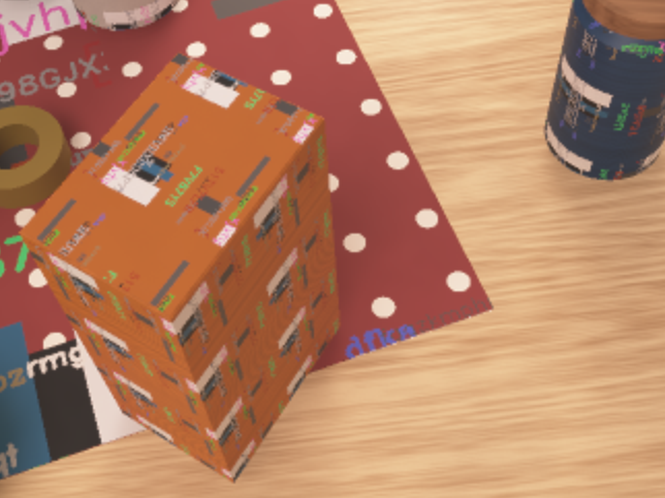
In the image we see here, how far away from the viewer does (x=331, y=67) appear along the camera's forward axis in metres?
0.603

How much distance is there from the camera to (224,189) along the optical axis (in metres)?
0.353

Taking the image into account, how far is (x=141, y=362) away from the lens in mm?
393

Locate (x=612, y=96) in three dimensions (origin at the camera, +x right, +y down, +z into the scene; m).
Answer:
(0.134, -0.074, 0.489)

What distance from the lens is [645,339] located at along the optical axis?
50.4 cm

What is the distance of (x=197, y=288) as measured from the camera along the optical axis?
0.335m

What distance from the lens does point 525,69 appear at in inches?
23.47

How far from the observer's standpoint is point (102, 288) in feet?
1.127

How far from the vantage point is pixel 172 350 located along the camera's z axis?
0.355m

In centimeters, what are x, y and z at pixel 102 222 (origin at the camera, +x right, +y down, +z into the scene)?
(-8.1, -0.9, 34.8)

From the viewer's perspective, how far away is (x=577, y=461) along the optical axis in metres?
0.474
